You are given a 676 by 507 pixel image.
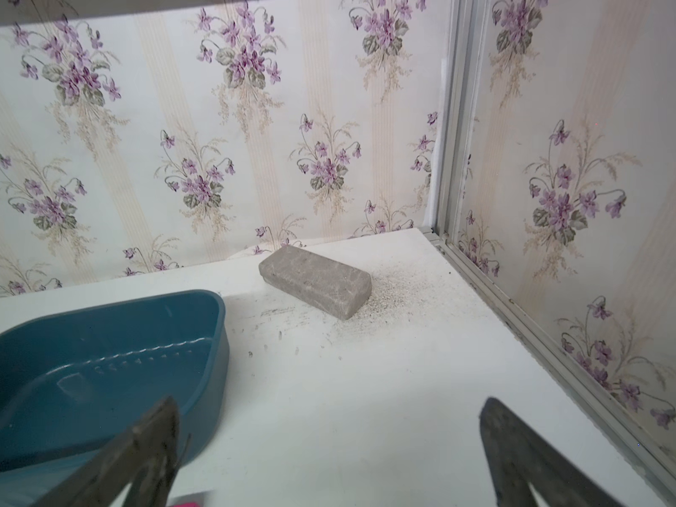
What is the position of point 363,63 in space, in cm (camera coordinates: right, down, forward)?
(4.1, -28.7, 46.0)

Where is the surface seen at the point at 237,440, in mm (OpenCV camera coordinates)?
(-91, 156, 253)

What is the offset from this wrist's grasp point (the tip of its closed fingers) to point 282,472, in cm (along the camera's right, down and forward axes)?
(-4.4, 11.6, 13.5)

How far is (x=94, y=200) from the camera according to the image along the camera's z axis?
462 millimetres

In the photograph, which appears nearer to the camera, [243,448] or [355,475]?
[355,475]

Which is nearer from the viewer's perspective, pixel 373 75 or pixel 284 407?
pixel 284 407

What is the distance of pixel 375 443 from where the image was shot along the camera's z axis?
24.5 cm

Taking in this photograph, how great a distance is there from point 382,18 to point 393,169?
8.65 inches

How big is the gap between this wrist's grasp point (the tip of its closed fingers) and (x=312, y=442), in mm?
185

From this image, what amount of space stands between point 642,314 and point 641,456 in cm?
11.3

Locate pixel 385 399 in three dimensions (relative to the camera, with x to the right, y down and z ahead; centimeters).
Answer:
(4.5, 13.1, 27.7)

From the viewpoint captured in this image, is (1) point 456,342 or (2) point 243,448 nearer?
(2) point 243,448

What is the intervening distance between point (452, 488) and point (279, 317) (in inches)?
9.68

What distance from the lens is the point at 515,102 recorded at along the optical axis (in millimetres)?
383

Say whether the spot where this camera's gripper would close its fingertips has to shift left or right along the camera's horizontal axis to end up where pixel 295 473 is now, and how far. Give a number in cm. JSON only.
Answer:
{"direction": "left", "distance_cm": 3.3}

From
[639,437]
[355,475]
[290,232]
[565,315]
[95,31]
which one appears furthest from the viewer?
[290,232]

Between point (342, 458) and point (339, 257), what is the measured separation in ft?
0.977

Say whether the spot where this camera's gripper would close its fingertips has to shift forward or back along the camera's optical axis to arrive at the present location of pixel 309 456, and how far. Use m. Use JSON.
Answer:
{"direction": "forward", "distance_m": 0.143}

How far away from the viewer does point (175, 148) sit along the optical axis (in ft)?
1.491

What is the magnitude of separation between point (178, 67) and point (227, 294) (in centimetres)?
31.9

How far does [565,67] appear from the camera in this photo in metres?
0.311

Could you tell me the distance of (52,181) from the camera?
439mm

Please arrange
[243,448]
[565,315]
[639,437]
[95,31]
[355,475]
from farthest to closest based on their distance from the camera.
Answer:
[95,31], [565,315], [639,437], [243,448], [355,475]

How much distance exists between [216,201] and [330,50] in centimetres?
30.1

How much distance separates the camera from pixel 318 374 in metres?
0.304

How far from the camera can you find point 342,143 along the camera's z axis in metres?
0.504

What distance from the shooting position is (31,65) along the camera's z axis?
0.375m
